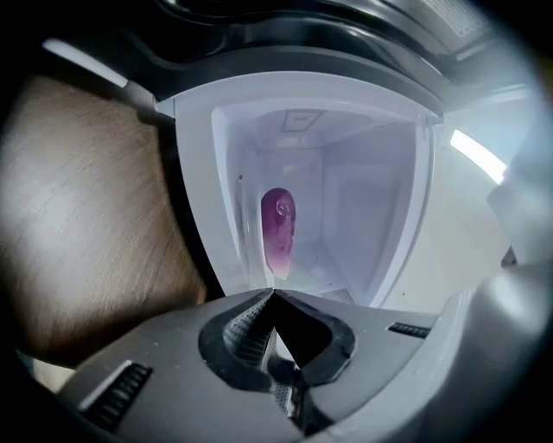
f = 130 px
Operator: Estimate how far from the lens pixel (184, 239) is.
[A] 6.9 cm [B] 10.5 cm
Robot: [B]
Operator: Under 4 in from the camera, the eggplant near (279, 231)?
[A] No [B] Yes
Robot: [A]
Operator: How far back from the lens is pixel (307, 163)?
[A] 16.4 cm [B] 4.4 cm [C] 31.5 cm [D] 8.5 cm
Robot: [C]
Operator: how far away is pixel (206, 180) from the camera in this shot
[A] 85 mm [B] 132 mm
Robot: [A]
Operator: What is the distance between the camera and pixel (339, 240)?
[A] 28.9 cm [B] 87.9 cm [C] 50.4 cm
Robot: [A]
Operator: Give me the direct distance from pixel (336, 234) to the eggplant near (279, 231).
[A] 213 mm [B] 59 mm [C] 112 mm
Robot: [A]
